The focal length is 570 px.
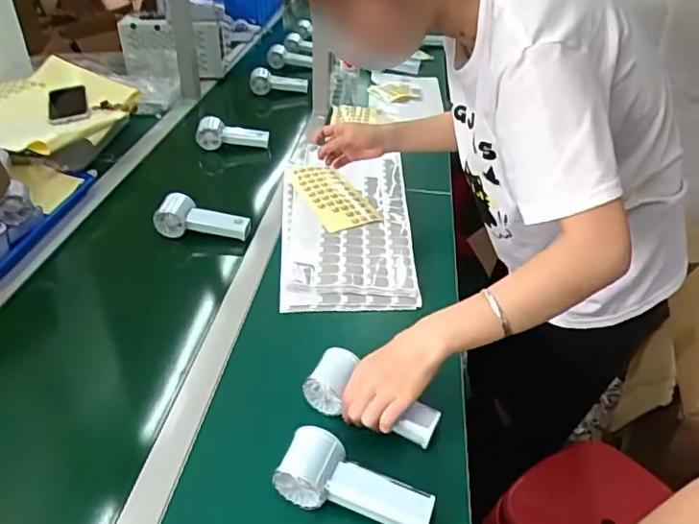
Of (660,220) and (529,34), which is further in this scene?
(660,220)

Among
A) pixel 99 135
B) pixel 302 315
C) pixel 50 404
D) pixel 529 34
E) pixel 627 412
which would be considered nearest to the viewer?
pixel 529 34

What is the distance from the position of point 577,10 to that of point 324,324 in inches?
19.27

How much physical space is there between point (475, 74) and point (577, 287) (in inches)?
12.69

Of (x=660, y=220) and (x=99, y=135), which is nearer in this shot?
(x=660, y=220)

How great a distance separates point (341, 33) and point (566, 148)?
324 millimetres

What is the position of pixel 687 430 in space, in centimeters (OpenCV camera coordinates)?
(68.9, 34.3, 115.0)

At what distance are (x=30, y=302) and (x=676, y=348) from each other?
4.952ft

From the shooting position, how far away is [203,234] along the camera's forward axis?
37.56 inches

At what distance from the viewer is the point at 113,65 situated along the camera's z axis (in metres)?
1.54

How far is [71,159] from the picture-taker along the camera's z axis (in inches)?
41.92

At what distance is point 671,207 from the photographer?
79.3cm

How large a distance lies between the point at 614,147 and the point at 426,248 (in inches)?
12.99

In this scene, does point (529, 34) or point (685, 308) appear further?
point (685, 308)

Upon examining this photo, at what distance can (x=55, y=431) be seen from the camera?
155.9cm

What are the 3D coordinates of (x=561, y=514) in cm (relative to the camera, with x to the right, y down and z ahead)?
(33.8, 40.4, 90.2)

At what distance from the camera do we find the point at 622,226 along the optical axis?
590 millimetres

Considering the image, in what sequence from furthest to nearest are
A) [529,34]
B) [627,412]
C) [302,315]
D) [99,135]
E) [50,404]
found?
[50,404]
[627,412]
[99,135]
[302,315]
[529,34]

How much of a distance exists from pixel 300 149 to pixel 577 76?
2.318ft

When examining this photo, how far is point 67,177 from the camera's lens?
1.06 m

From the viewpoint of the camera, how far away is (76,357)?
149.2 centimetres

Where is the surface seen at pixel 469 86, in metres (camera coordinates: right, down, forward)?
(0.165, -0.242, 0.782)

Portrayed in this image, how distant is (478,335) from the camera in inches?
23.18
